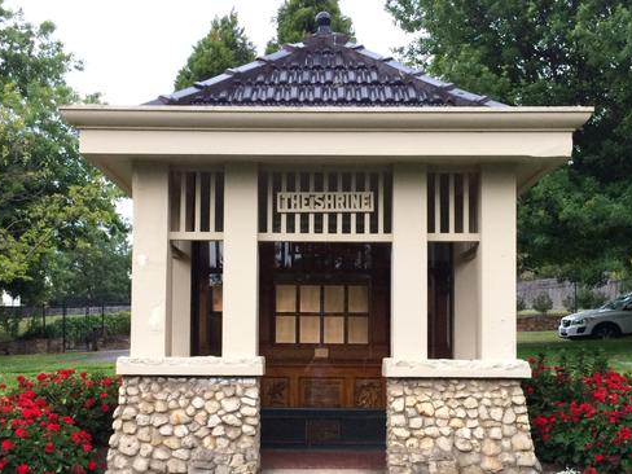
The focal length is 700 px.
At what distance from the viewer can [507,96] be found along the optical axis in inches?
559

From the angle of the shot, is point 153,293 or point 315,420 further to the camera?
point 315,420

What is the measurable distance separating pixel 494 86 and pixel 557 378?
8.22m

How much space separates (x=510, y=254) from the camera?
5934mm

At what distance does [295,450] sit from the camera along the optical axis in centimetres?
706

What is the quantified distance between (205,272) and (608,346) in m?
10.5

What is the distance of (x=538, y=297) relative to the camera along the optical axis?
2915 cm

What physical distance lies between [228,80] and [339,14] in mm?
11708

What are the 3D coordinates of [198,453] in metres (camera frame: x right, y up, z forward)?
(-0.96, -1.79, 5.78)

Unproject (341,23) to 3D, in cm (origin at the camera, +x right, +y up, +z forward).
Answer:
(62, 519, 1699)

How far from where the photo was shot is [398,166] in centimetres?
603

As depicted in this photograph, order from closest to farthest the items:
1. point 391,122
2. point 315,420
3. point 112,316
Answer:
1. point 391,122
2. point 315,420
3. point 112,316

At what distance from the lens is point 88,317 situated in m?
24.7

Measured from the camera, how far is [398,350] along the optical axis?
5916mm

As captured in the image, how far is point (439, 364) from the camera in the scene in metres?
5.83

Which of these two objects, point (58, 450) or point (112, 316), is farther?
point (112, 316)

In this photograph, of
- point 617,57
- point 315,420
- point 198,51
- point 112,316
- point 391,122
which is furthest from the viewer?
point 112,316

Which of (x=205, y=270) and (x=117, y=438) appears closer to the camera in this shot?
(x=117, y=438)

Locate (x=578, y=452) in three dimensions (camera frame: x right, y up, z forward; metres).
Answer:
(2.25, -1.85, 5.90)

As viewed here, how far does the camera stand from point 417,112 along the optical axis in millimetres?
5571

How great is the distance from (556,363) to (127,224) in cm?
1583

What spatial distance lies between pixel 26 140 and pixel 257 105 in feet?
42.9

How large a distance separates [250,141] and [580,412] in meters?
3.73
